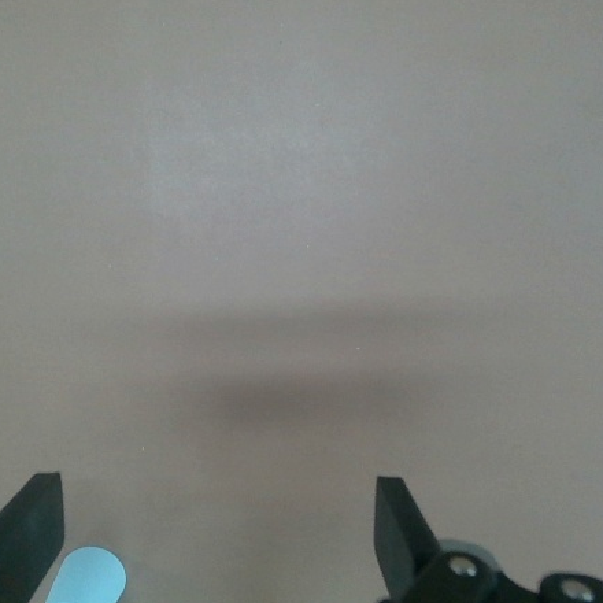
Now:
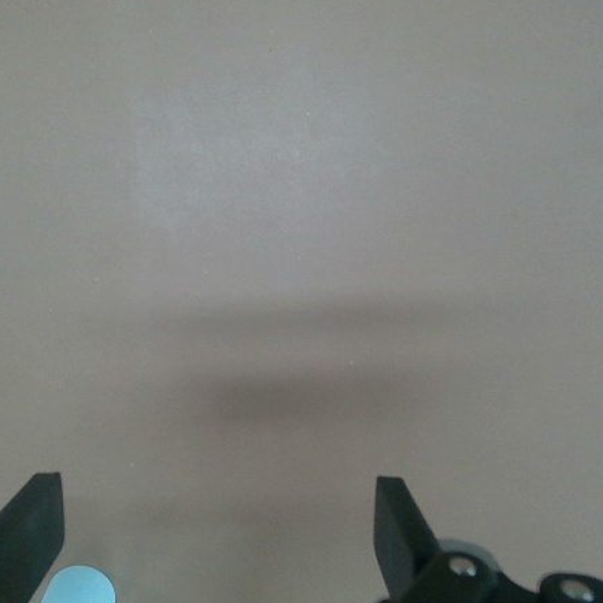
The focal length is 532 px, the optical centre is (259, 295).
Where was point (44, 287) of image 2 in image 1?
[59, 273]
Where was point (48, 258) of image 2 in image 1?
[63, 245]
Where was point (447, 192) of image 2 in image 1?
[453, 182]
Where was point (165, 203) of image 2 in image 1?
[177, 192]
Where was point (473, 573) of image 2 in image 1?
on the gripper
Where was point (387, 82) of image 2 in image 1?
[394, 74]
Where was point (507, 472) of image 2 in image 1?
[510, 456]
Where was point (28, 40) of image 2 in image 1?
[45, 33]
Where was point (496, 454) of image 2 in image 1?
[500, 439]
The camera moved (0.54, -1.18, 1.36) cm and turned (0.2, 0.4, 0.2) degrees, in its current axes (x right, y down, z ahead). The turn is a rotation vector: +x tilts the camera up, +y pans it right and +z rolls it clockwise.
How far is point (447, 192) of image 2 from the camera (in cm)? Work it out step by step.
In image 1: (453, 182)
Lens distortion: small
Corrected for the turn = (453, 182) rotated by (-0.2, -0.4, -0.2) degrees = (448, 184)
Shift in y = 184 - 192 = -8 px, too small to triangulate
Depth by eye ~ 51.6 cm
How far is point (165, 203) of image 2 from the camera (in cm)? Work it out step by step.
In image 1: (177, 192)
Lens distortion: small
Corrected for the turn = (177, 192) rotated by (-0.2, -0.4, -0.2) degrees = (173, 194)
Shift in y = 194 - 203 = -9 px, too small to triangulate
Depth by eye ~ 52.3 cm
